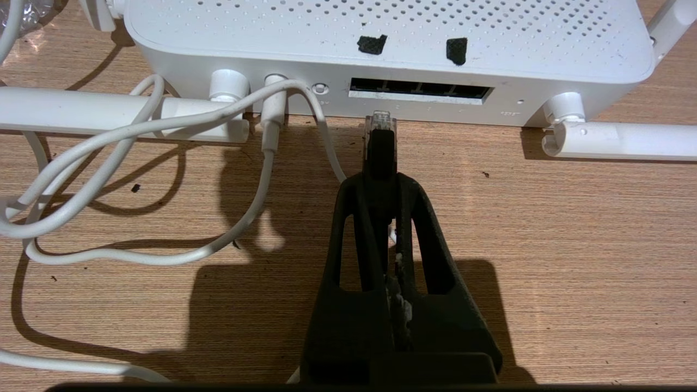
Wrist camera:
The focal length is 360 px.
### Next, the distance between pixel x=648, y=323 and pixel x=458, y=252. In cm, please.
The Euclidean distance from pixel x=648, y=323 to pixel x=458, y=252 measures 8.4 centimetres.

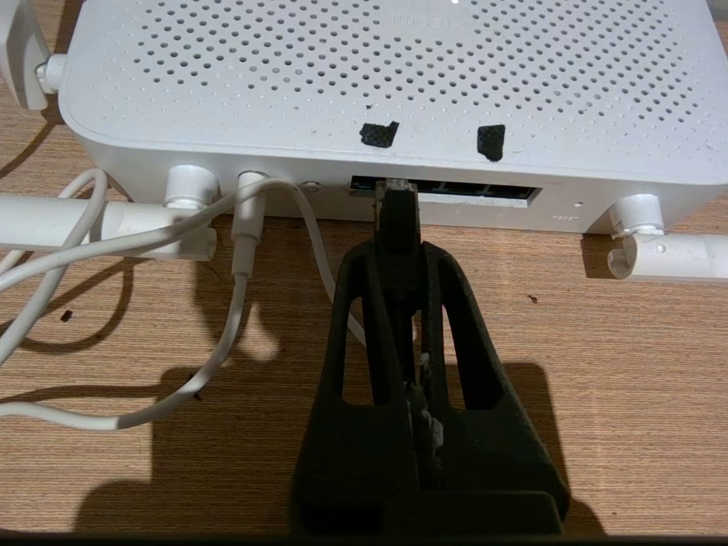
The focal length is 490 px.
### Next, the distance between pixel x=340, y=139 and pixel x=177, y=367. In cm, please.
The Euclidean distance from pixel x=340, y=139 to pixel x=177, y=367 measures 8.0 centimetres.

